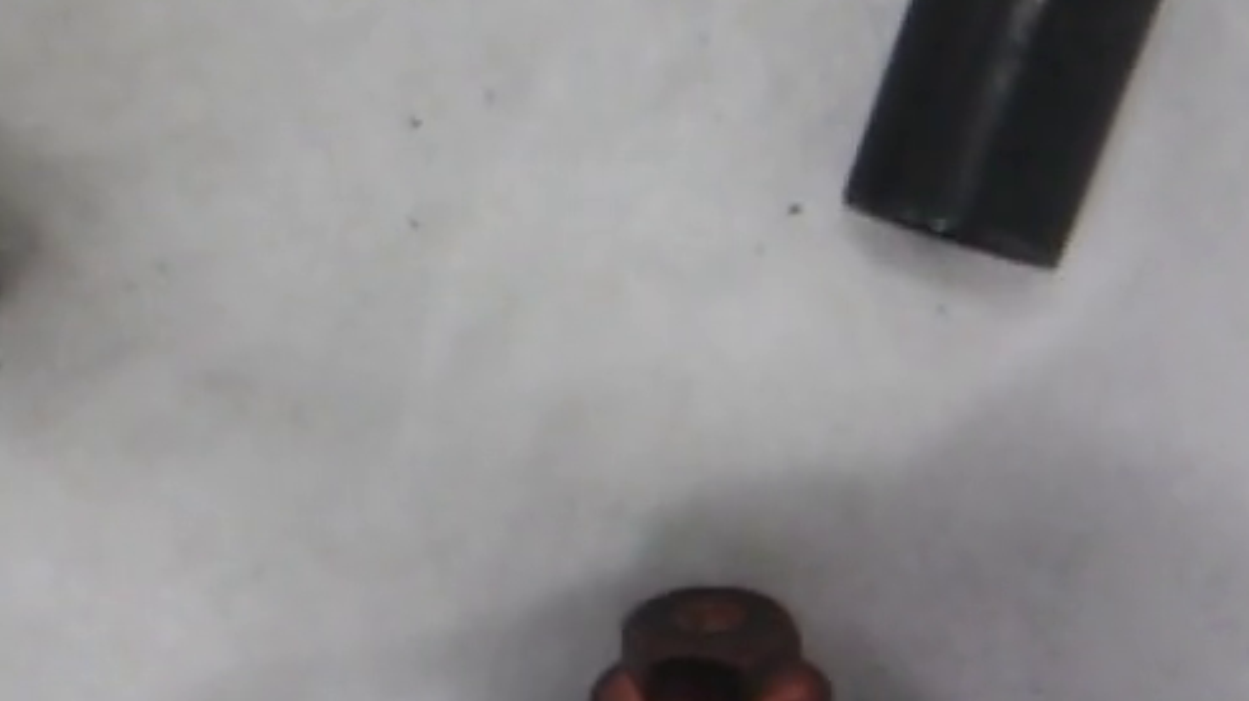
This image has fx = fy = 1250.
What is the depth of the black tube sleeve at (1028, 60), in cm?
8.6
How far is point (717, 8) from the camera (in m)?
0.092
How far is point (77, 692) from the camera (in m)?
0.106
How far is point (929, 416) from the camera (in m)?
0.101
